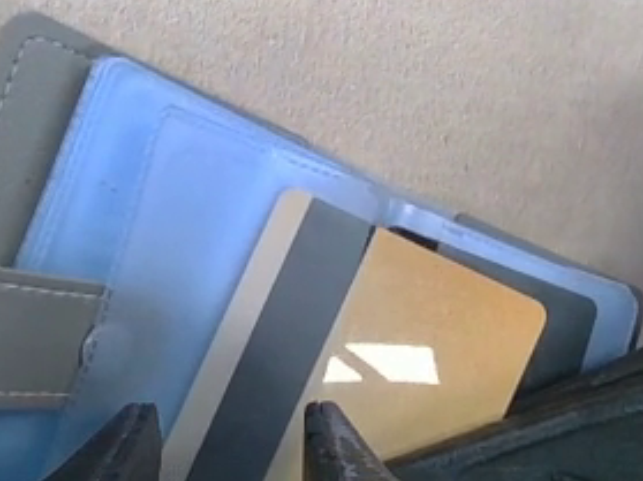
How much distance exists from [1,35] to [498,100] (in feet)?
0.363

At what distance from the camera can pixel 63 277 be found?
13.9cm

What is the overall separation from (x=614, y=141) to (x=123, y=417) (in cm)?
15.0

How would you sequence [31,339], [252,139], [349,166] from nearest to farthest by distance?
[31,339] → [252,139] → [349,166]

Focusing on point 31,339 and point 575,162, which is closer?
point 31,339

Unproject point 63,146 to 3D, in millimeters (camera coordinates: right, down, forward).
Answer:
(-40, -15, 138)

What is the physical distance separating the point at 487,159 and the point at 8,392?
11.8 cm

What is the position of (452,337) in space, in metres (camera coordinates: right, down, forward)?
(0.024, 0.018, 0.169)

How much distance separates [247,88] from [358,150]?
2.8 cm

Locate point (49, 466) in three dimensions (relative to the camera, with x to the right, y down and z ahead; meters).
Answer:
(-0.045, 0.037, 0.144)

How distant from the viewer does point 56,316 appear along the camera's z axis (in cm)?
13.5

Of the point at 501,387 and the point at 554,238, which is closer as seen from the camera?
the point at 501,387

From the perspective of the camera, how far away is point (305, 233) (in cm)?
15.9

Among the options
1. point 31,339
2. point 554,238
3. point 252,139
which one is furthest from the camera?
point 554,238

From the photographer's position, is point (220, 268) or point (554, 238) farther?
point (554, 238)

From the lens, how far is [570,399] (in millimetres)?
163

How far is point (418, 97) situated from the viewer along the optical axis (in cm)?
19.1

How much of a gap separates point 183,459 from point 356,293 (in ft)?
0.139

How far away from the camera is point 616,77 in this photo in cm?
22.6

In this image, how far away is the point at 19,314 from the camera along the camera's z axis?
13.1 cm

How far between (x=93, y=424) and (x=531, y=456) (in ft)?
0.248

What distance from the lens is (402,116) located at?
18.9 cm

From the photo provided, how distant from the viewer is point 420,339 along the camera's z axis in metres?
0.166
